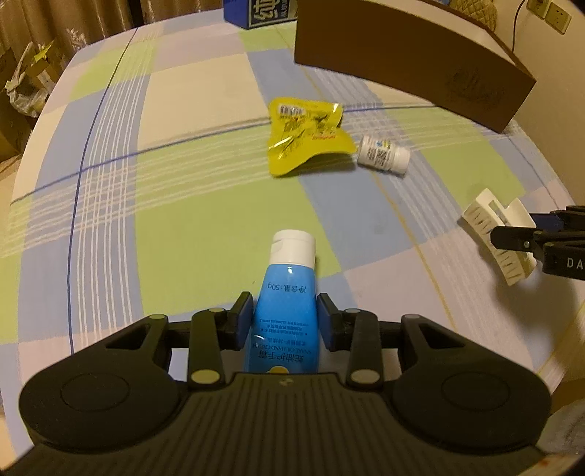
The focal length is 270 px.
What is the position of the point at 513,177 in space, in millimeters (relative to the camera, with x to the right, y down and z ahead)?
(303, -74, 265)

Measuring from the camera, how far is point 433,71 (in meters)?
0.28

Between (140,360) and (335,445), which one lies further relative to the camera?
(140,360)

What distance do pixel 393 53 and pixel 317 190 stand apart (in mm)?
228

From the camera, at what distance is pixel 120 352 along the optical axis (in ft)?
0.20

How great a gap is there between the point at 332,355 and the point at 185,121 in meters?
0.27

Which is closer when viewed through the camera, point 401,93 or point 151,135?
point 151,135

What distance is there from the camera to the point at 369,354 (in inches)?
2.79

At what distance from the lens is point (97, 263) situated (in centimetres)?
18.6

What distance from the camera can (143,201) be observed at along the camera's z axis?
0.22m

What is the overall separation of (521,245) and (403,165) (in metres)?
0.13

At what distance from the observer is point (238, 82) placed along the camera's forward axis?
0.995ft

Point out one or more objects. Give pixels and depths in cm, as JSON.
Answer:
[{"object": "blue printed carton", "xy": [261, 13], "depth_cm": 37.4}, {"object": "blue hand-cream tube", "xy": [285, 311], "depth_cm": 13.9}, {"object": "small white pill bottle", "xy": [382, 156], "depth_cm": 23.0}, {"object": "clip", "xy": [486, 215], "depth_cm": 18.5}, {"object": "yellow sachet", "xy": [305, 133], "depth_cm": 24.0}]

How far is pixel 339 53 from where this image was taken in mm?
301

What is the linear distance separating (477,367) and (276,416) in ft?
0.18

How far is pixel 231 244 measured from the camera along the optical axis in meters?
0.20

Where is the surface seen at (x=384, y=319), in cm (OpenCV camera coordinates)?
(7.0, 6.2, 17.9)

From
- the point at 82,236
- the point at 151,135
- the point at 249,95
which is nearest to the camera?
the point at 82,236
